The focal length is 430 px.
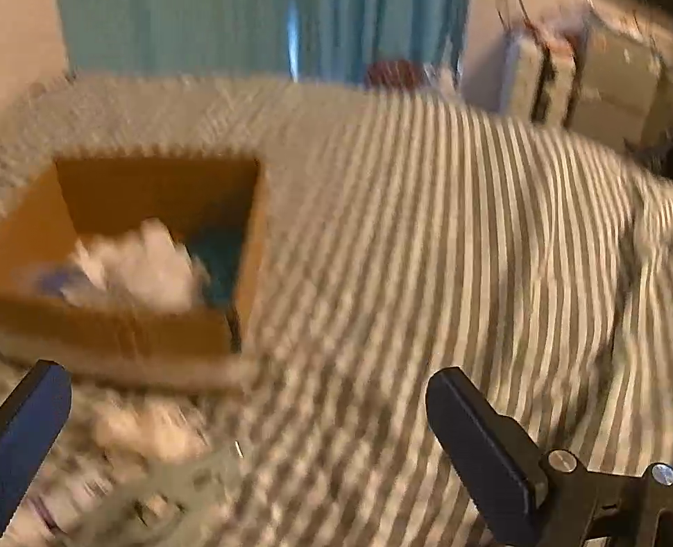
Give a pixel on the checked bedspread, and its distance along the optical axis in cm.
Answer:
[459, 296], 38.9 cm

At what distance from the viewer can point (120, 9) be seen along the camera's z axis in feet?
2.854

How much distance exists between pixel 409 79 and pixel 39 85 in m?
1.868

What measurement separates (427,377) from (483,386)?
4.6 cm

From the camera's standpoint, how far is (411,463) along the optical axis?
0.926ft

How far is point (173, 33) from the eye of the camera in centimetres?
113.2

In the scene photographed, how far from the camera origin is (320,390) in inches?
12.75

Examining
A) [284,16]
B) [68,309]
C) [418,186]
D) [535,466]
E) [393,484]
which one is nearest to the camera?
[535,466]

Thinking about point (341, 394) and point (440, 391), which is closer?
point (440, 391)

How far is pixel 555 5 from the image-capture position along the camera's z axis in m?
1.611

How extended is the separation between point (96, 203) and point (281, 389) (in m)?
0.263

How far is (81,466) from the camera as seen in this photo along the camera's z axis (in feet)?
0.722

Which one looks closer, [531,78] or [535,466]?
[535,466]

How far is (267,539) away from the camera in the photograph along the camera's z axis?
8.78 inches

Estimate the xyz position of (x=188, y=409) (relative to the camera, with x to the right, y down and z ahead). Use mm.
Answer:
(-108, 105, 298)

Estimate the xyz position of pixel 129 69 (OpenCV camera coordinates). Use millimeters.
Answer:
(-559, -573, 995)

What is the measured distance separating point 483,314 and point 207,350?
24.2 cm

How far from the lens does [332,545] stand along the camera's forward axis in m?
0.226
